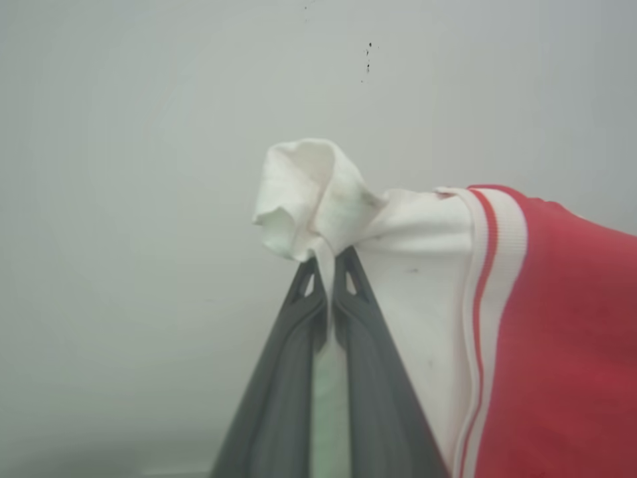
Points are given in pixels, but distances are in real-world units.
Question: I want to know how far the point at (x=502, y=89) is from the point at (x=95, y=148).
Answer: Somewhere around 50.7 cm.

Question: From this vantage point, how far off is the point at (x=421, y=75)?
Answer: The camera is 38.7 cm from the point at (x=421, y=75).

Question: Please report the distance between the lens and the point at (x=222, y=274).
Answer: Roughly 45.7 cm from the viewpoint.

Question: What's the z-distance of the point at (x=140, y=186) from the camera?
Answer: About 40.6 cm.

Question: Distance between the point at (x=488, y=67) and the point at (x=421, y=75) please
Answer: Somewhere around 9.0 cm.

Question: Find the distance between the point at (x=222, y=274) and the point at (x=27, y=200).
Answer: Roughly 24.2 cm in a straight line.

